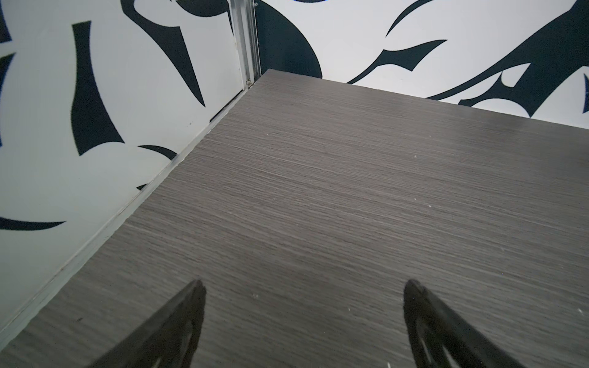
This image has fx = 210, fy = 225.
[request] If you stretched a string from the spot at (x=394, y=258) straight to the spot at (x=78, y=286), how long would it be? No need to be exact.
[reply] 10 inches
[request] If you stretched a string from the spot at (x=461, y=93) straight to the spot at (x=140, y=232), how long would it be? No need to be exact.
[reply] 20 inches
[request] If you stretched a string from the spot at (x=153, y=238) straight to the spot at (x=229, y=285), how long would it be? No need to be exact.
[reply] 3 inches
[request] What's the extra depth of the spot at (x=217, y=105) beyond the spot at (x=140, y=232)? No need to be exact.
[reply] 8 inches
